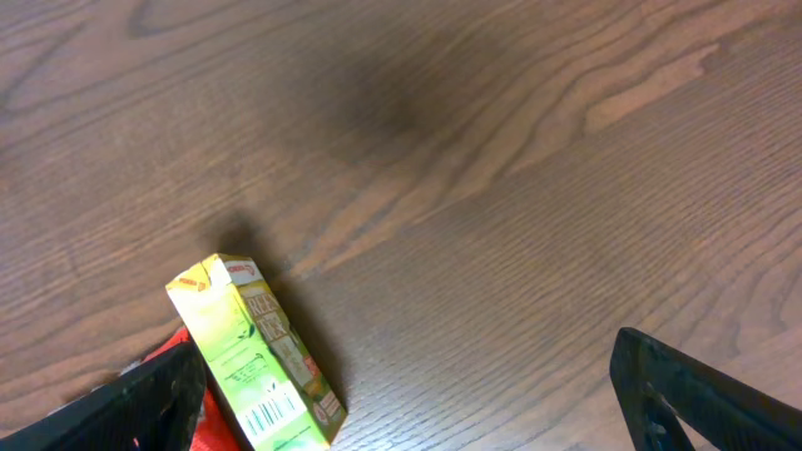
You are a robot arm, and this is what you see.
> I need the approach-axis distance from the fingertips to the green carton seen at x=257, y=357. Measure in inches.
4.2 in
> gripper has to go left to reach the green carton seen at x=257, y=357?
yes
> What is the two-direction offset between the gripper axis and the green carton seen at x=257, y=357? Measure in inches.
3.2 in left, 3.8 in down
